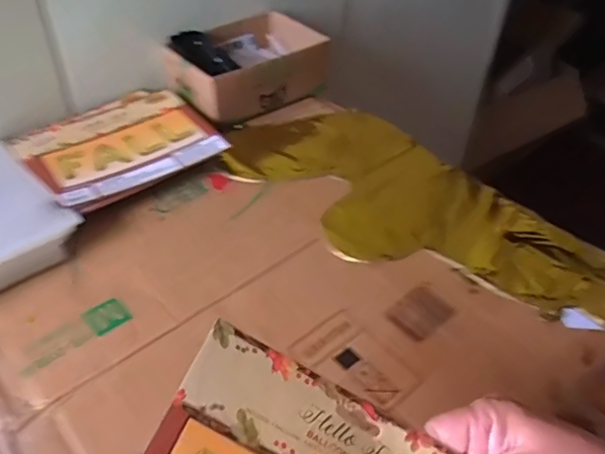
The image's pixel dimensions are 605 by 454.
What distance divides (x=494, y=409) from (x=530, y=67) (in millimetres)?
1791

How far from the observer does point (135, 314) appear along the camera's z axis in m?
0.479

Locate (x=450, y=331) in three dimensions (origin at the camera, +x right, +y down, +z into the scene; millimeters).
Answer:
(126, 89, 486)

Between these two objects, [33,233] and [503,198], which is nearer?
[33,233]

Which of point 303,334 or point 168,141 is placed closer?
point 303,334

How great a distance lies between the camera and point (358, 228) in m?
0.571

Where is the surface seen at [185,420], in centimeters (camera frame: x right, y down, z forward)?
(-6.1, 10.0, 28.3)

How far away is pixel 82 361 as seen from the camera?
1.450 ft

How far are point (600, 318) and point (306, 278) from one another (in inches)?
10.11

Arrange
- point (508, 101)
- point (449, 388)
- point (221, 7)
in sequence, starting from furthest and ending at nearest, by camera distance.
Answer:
point (508, 101) > point (221, 7) > point (449, 388)

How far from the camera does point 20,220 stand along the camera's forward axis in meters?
0.528

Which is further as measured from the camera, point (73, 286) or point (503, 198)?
point (503, 198)

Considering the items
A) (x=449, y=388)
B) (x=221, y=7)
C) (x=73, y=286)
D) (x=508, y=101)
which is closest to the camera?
(x=449, y=388)

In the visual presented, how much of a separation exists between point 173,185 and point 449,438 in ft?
1.329

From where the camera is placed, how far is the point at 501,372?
1.535 feet

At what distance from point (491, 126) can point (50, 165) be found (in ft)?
5.850

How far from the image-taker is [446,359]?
466 millimetres

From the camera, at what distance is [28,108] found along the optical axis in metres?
0.699

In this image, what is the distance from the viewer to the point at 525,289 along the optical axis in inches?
20.62

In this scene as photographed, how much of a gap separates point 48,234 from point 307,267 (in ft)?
0.809

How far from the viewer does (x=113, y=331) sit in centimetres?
46.7

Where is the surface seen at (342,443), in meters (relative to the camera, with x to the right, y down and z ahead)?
(0.022, 0.118, 0.306)

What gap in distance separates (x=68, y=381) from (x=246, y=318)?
5.92 inches
